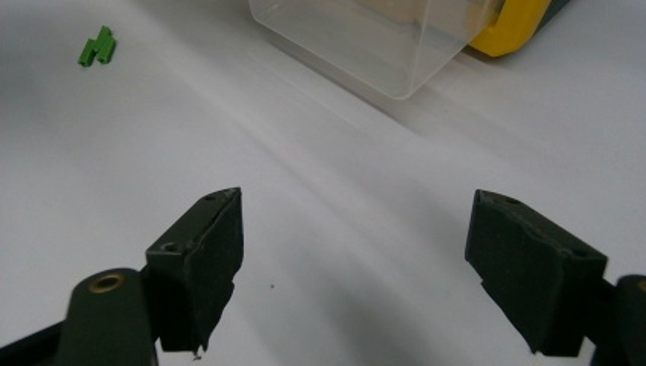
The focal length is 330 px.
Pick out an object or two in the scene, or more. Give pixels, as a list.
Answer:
- drawer (381, 38)

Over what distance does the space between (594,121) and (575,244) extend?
152 millimetres

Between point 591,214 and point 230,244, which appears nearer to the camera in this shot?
point 230,244

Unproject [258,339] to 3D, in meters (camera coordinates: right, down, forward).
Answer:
(-0.026, 0.063, 0.133)

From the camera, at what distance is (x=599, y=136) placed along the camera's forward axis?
0.17 metres

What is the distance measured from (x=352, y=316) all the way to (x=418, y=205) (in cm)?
5.9

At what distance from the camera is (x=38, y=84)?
0.23 meters

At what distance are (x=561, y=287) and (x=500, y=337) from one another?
75mm

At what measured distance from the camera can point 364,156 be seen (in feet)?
0.57

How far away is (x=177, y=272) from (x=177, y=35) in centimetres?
23.4

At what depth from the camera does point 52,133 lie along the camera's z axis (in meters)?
0.20

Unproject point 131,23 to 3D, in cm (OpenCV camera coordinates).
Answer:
(-14.9, -12.5, 25.7)

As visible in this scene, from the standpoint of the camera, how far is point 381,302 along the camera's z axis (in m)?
0.14

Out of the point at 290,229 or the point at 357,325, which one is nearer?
the point at 357,325

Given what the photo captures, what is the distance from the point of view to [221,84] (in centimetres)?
21.2

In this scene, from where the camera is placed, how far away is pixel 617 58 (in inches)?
7.92

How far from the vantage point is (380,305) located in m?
0.14

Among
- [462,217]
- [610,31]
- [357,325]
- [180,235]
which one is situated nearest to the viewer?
[180,235]
